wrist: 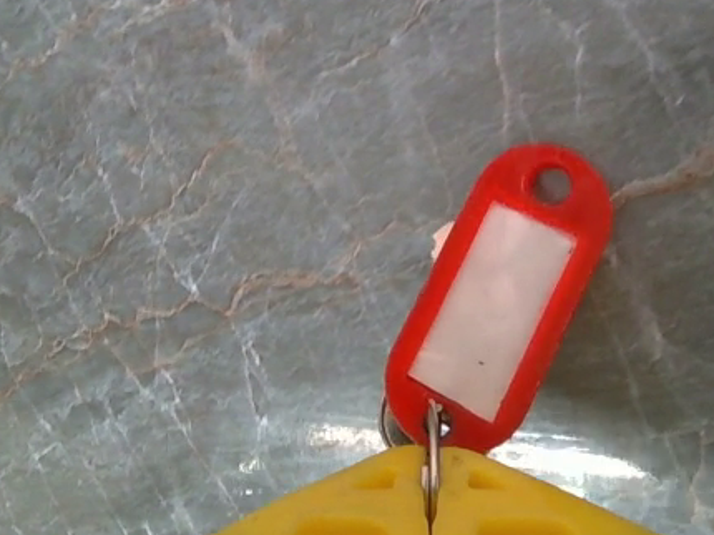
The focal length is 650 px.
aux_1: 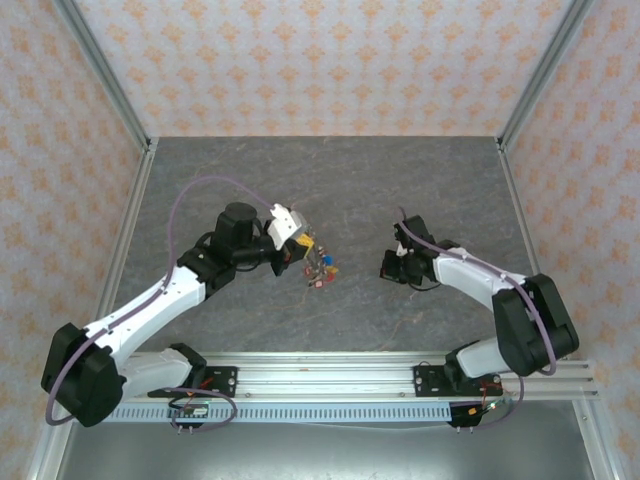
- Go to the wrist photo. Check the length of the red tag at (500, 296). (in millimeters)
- 42 millimetres
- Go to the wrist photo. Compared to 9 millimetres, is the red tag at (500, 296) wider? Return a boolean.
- True
